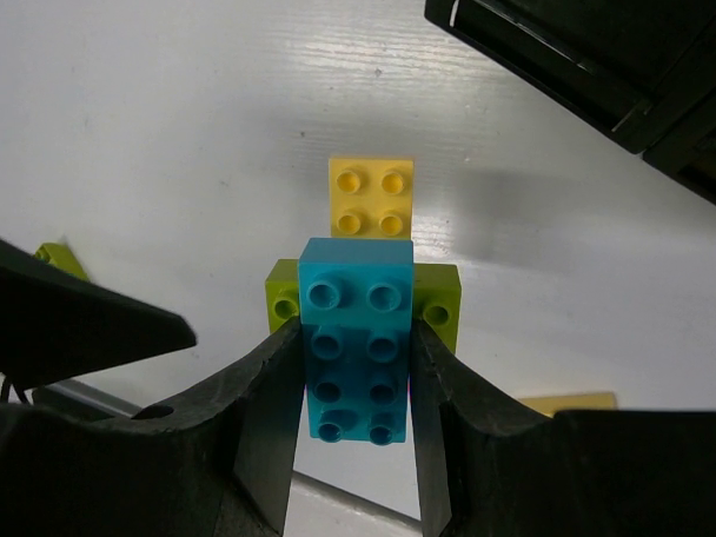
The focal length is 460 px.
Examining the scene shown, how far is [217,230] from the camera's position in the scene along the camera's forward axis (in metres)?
0.354

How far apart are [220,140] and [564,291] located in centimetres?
24.8

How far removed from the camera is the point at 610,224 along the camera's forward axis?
0.784 ft

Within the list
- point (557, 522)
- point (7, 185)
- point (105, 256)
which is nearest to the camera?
point (557, 522)

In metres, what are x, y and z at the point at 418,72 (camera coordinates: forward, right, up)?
(0.258, 0.034, 0.110)

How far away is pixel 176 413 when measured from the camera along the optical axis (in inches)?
2.91

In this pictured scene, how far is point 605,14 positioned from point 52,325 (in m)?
0.268

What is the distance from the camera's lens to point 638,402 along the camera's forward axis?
0.849 ft

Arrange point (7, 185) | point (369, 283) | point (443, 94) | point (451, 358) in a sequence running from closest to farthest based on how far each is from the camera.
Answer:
point (451, 358), point (369, 283), point (443, 94), point (7, 185)

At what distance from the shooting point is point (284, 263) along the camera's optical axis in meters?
0.167

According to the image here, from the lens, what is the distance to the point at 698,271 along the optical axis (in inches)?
8.96

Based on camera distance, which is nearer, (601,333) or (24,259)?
(24,259)

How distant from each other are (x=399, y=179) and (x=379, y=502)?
301 millimetres

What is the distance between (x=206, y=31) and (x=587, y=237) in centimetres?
27.2

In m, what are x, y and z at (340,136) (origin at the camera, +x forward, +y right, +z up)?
(0.289, -0.011, 0.083)

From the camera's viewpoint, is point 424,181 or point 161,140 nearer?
point 424,181

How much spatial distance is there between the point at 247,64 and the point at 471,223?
0.581 feet

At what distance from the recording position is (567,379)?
0.896ft

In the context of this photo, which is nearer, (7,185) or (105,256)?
(105,256)

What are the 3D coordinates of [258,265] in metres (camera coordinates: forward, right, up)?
(0.348, -0.074, 0.002)

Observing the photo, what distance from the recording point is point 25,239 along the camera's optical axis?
46.5 cm

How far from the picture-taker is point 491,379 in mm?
294

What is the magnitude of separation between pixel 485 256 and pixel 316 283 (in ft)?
0.556
